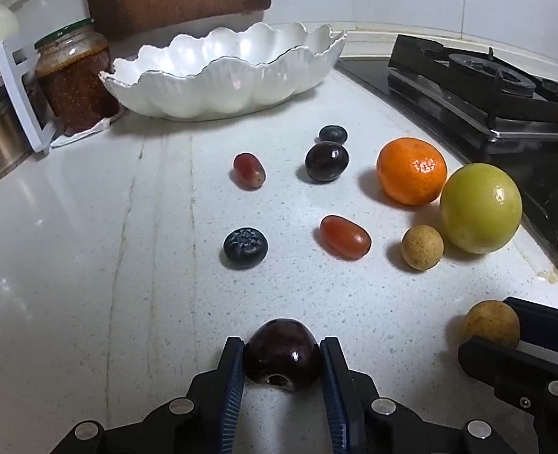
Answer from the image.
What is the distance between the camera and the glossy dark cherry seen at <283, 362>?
~0.102 metres
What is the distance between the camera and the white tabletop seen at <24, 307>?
~0.154 metres
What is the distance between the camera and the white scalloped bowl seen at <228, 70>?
~0.234 metres
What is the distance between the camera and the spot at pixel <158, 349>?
~0.131 metres
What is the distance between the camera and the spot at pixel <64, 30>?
~0.259 metres
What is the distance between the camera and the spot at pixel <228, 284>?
~0.156 metres
